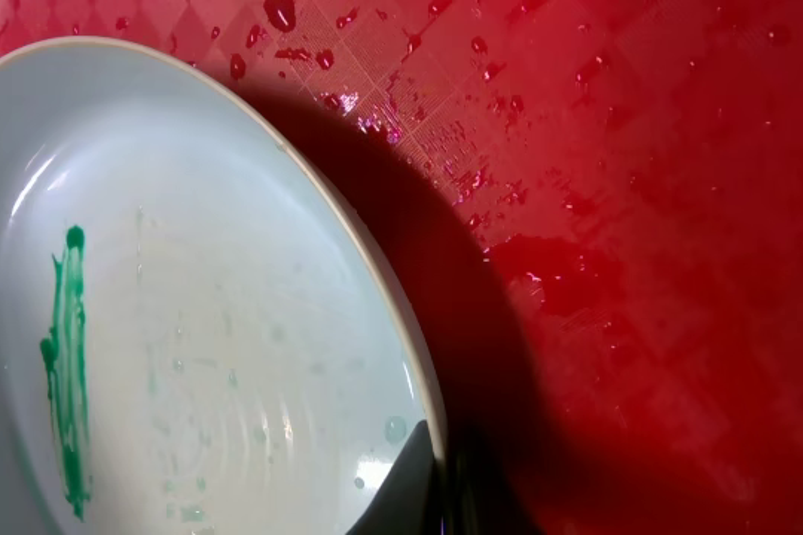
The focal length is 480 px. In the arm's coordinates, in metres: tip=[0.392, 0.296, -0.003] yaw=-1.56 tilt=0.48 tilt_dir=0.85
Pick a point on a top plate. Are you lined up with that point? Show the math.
Top plate: at (211, 403)
Where the gripper would land: (453, 434)
Gap right in the image ≈ -0.064 m
Gap up in the image ≈ -0.002 m
Image right, in the arm's axes = (cos(yaw), sin(yaw)) = (cos(-1.56), sin(-1.56)) = (0.011, -1.000)
Image up, in the arm's axes = (-sin(yaw), cos(yaw)) = (1.000, 0.011)
Move = gap right · image right + gap up · image up = -0.064 · (0.011, -1.000) + (-0.002) · (1.000, 0.011) = (-0.003, 0.064) m
Target = tip + move = (0.392, 0.296) + (-0.003, 0.064) = (0.389, 0.360) m
Distance to move = √((-0.003)² + 0.064²) = 0.064 m
Lined up (within 0.02 m)? 0.064 ≥ 0.02, so no
